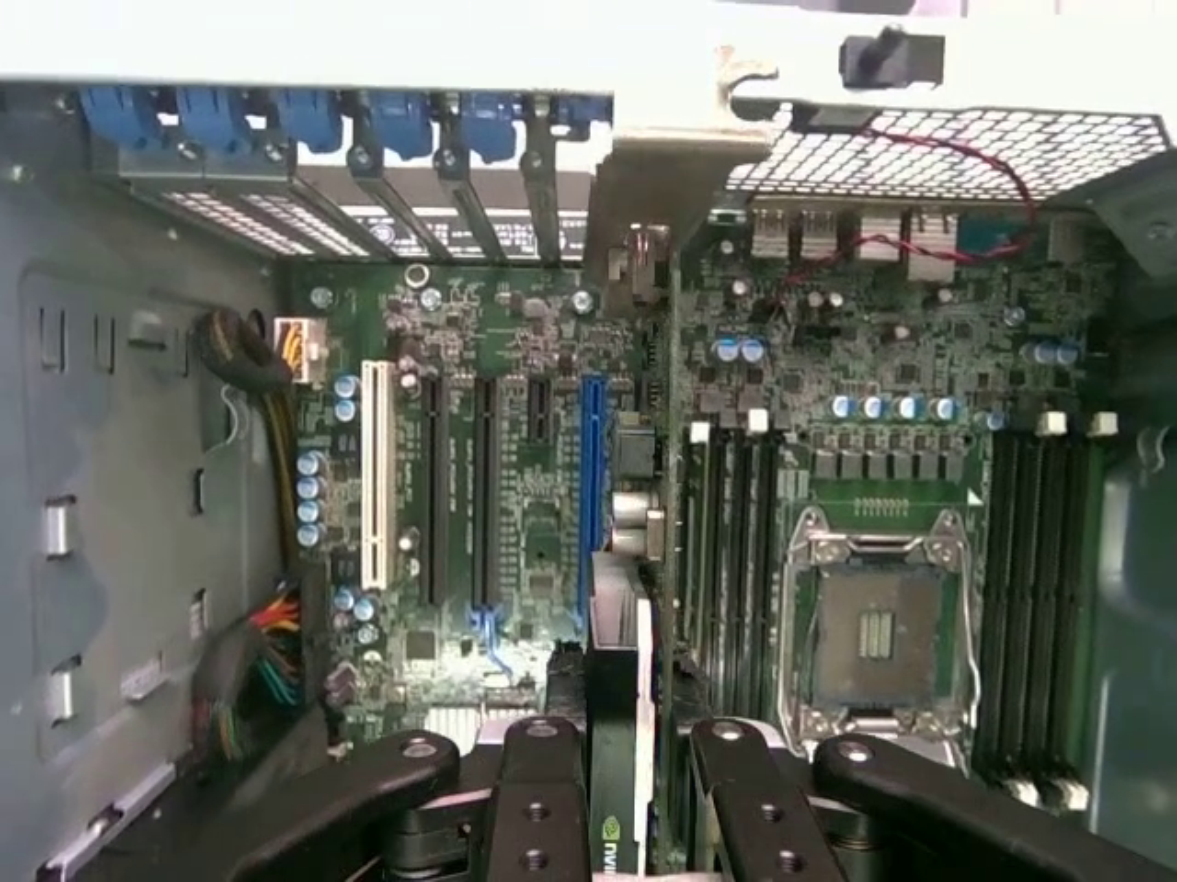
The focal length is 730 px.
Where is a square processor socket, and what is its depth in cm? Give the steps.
Location: (876, 623)
Edge pixels: (873, 706), (881, 566)
Size in the image = √((881 − 873)² + (706 − 566)²) = 140 px
Real size ≈ 5.7 cm
Distance from the camera = focal length × real size ÷ size in the image = 730 × 5.7 ÷ 140 = 29.7 cm
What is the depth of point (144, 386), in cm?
19.5
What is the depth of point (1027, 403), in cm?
28.1
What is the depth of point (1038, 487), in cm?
28.7
